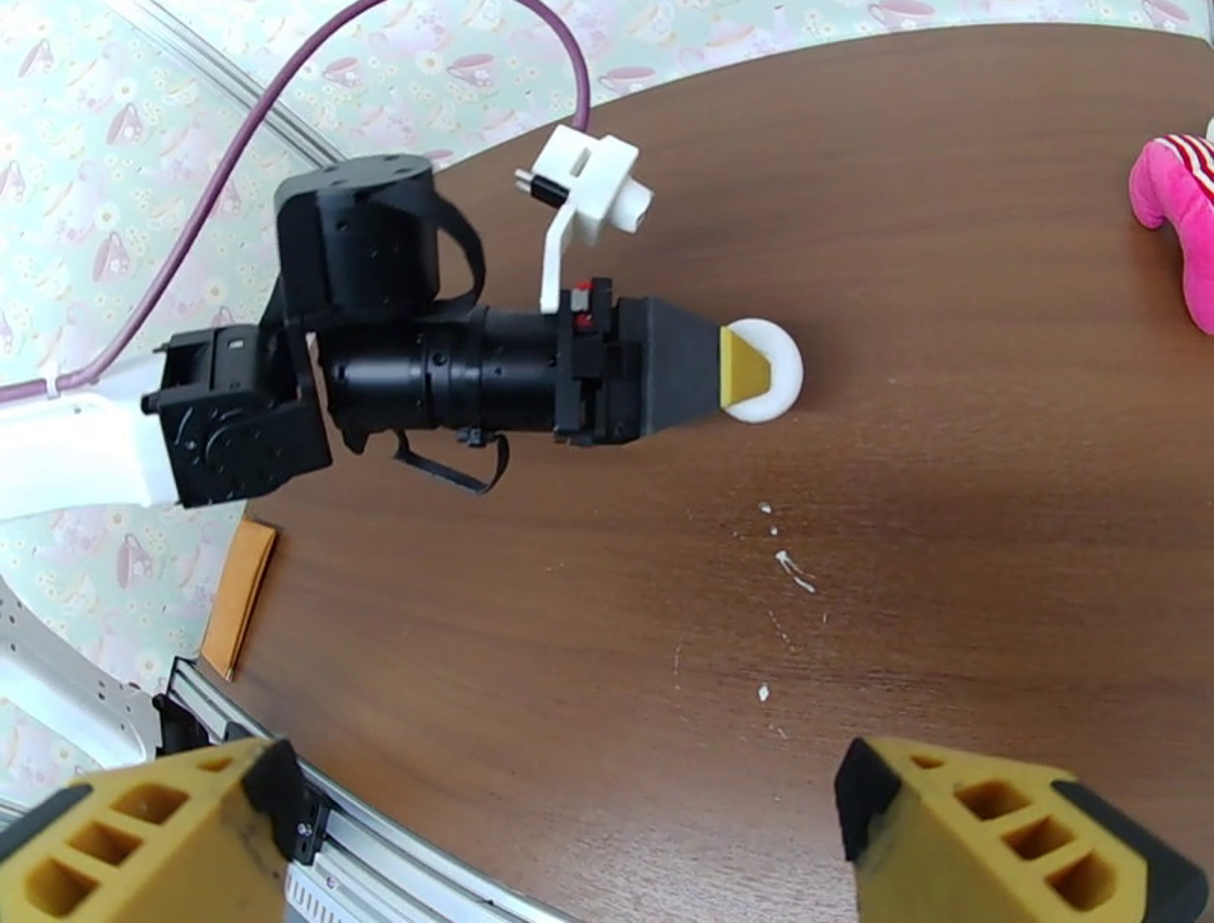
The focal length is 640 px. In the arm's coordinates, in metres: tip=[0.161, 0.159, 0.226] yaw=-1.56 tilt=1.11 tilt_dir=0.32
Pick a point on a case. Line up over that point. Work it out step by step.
Case: at (786, 371)
Where the gripper would land: (838, 781)
Gap right in the image: about 0.016 m (measured parallel to the ground, though from here the point appears left of the landing spot)
Gap up in the image: about 0.185 m
Image right, in the arm's axes = (cos(yaw), sin(yaw)) = (cos(-1.56), sin(-1.56)) = (0.011, -1.000)
Image up, in the arm's axes = (-sin(yaw), cos(yaw)) = (1.000, 0.011)
Move = gap right * image right + gap up * image up = 0.016 * (0.011, -1.000) + 0.185 * (1.000, 0.011) = (0.185, -0.014) m
Goal = tip + move = (0.161, 0.159) + (0.185, -0.014) = (0.346, 0.145) m
Length of the move = sqrt(0.185^2 + (-0.014)^2) = 0.186 m
Already lined up (within 0.02 m)? 0.186 >= 0.02, so no
